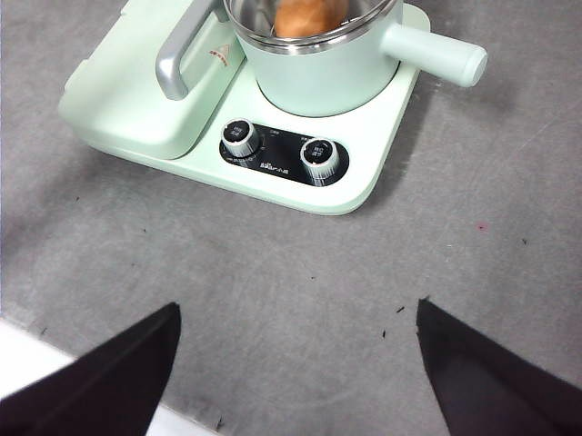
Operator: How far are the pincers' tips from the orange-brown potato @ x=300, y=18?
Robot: 30.7 cm.
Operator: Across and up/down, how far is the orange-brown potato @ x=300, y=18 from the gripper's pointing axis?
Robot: Right 0.2 cm, then up 10.3 cm.
